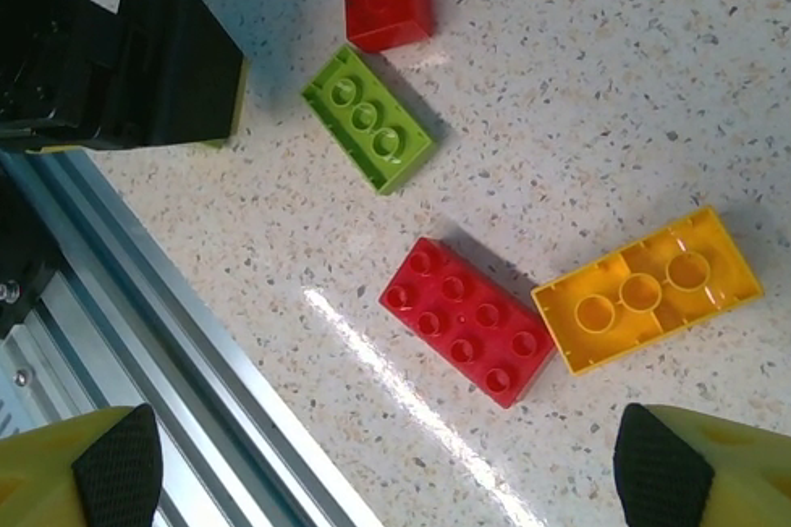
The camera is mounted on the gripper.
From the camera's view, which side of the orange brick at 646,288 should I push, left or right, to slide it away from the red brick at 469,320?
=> Left.
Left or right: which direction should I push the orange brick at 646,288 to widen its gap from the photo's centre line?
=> Right.
